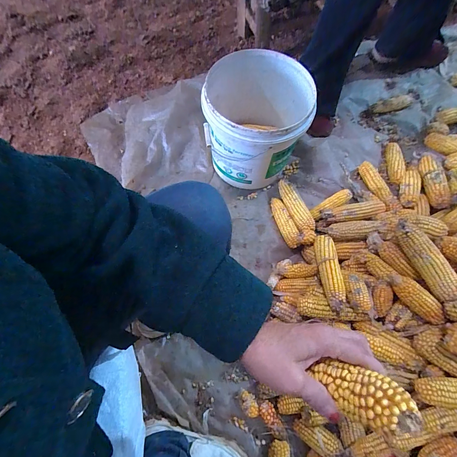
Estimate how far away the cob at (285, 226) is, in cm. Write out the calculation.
Endpoints: (271, 199), (297, 247)
Real span: about 14.8 cm
Span in pixels = sqrt((297 - 271)^2 + (247 - 199)^2) = 55 px
Focal length: about 280 px
Depth = focal length * real span / span in pixels = 280 * 14.8 / 55 = 75.3 cm
